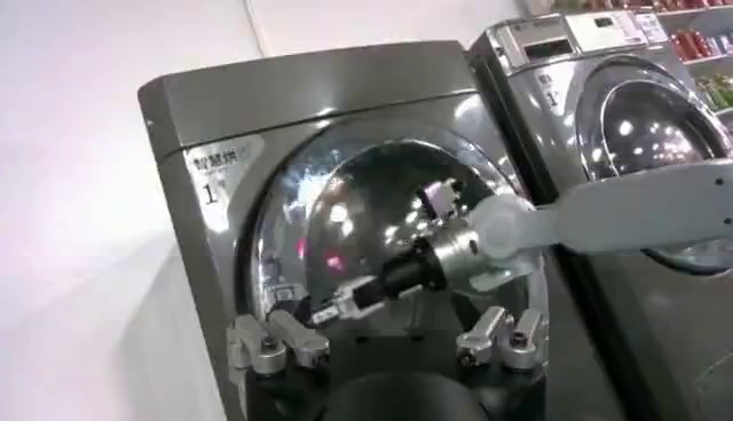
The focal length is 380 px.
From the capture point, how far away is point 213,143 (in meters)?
0.60

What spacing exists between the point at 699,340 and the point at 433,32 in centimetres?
180.4

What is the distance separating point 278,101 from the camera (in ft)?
2.12

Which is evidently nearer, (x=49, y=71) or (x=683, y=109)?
(x=683, y=109)

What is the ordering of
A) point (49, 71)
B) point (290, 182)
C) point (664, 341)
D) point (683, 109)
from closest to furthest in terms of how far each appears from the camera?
point (290, 182) → point (664, 341) → point (683, 109) → point (49, 71)

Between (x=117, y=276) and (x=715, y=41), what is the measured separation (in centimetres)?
357.5

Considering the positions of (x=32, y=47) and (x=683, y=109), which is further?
(x=32, y=47)

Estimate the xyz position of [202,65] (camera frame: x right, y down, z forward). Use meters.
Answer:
(-0.665, -0.602, 1.511)

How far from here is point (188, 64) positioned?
1.49 metres

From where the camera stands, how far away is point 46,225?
115.6 cm

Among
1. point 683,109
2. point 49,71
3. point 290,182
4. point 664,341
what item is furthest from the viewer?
point 49,71

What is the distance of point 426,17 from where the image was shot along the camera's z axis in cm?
205.5

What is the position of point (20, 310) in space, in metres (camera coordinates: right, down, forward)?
(-0.991, 0.272, 1.072)

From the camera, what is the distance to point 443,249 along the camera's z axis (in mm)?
437

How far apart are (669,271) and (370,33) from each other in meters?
1.61

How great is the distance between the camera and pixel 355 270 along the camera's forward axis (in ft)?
2.04

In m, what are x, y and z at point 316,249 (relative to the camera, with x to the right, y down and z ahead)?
(-0.081, 0.055, 0.602)

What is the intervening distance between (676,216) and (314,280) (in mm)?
461

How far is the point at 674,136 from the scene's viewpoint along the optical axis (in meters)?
1.02

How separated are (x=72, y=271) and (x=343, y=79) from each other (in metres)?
1.05

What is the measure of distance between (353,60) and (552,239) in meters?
0.49

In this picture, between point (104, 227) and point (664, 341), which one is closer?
point (664, 341)

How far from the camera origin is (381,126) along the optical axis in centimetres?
67.1
